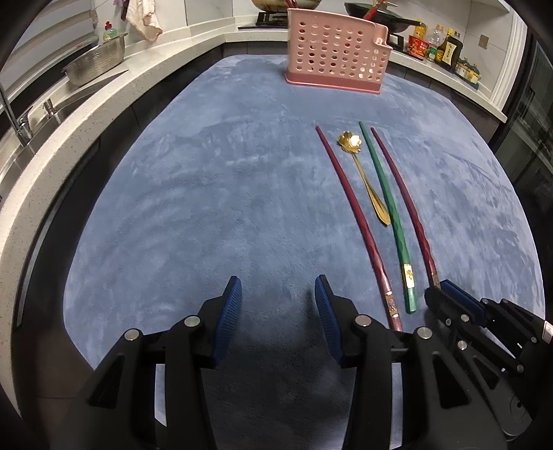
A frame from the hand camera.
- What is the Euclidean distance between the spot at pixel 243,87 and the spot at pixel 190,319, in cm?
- Around 36 cm
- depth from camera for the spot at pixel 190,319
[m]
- Around 0.08 m
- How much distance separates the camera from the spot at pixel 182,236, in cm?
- Around 16 cm
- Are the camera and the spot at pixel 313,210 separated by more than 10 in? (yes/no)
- No
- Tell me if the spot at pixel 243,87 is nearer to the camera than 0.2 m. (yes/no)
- No
